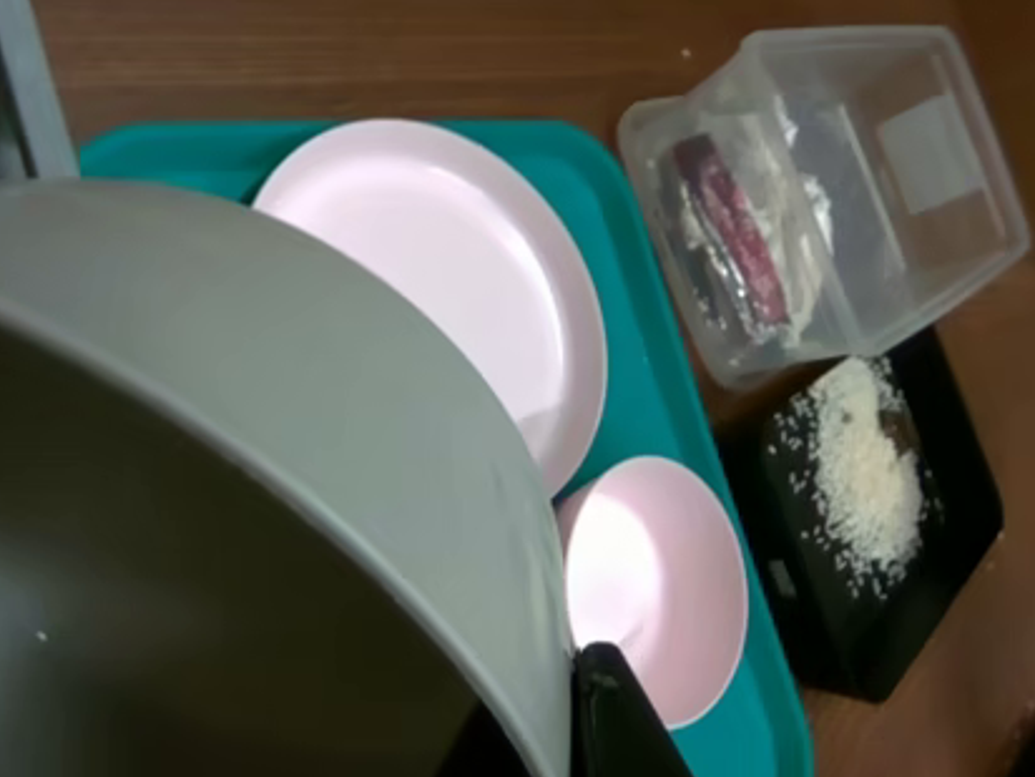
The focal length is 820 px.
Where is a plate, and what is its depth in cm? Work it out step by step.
Location: (398, 189)
Opposite edges: (327, 133), (604, 399)
Apparent size = sqrt((604 - 327)^2 + (399 - 133)^2) = 384 px
Physical size: about 17.6 cm
Depth = focal length * physical size / apparent size = 820 * 17.6 / 384 = 37.6 cm
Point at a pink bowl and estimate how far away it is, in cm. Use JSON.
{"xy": [649, 534], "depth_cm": 40.6}
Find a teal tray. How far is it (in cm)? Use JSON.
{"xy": [744, 748], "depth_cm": 44.8}
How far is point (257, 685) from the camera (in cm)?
13.1
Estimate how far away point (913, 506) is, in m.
0.62
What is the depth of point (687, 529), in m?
0.41
